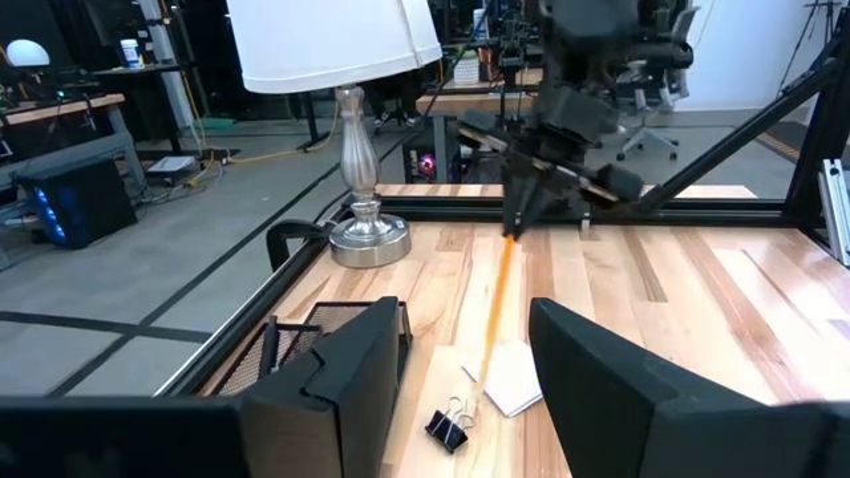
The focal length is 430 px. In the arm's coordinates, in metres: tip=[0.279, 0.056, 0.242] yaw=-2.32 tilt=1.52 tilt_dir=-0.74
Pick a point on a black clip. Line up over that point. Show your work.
Black clip: at (446, 429)
Where the gripper would land: below the image
Offset right in the image: about -0.010 m
Offset up in the image: about 0.180 m
Image right, in the arm's axes = (cos(yaw), sin(yaw)) = (cos(-2.32), sin(-2.32)) = (-0.681, -0.732)
Image up, in the arm's axes = (-sin(yaw), cos(yaw)) = (0.732, -0.681)
Move = offset right * image right + offset up * image up = -0.010 * (-0.681, -0.732) + 0.180 * (0.732, -0.681) = (0.139, -0.115) m
New position = tip + move = (0.279, 0.056) + (0.139, -0.115) = (0.418, -0.059) m
Length of the move = sqrt(0.139^2 + (-0.115)^2) = 0.180 m
Lined up already (within 0.02 m)? 0.180 >= 0.02, so no
